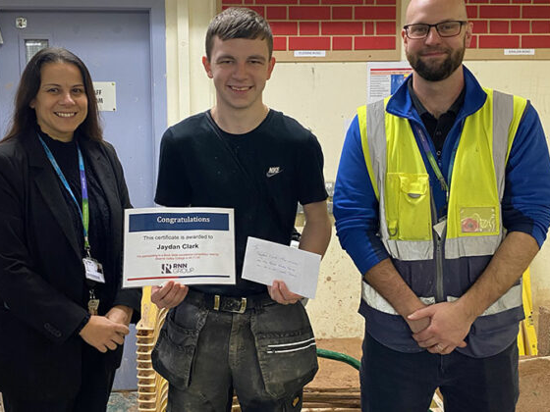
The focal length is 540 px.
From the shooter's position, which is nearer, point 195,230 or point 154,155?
point 195,230

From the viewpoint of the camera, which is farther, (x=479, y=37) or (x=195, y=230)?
(x=479, y=37)

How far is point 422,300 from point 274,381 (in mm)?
510

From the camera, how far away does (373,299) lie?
1710mm

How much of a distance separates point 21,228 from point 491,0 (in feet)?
9.77

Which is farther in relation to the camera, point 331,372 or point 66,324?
point 331,372

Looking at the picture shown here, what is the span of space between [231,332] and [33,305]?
584 millimetres

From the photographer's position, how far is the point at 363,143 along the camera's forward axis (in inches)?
65.9

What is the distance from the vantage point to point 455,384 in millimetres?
1677

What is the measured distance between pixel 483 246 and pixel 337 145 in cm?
183

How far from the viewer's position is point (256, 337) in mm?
1562

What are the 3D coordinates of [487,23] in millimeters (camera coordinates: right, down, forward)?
(1300, -1120, 3310)

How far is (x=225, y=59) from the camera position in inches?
61.4

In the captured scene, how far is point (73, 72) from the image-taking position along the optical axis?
171 cm

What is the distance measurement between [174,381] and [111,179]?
0.70 m

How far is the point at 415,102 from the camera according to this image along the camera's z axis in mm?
1697

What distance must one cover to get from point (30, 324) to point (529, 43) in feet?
10.5

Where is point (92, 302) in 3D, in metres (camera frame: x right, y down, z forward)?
(-0.57, 0.31, 1.68)

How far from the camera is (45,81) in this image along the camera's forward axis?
1671 millimetres

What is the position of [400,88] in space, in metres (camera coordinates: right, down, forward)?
(0.40, -0.38, 1.74)

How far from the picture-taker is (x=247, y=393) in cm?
156
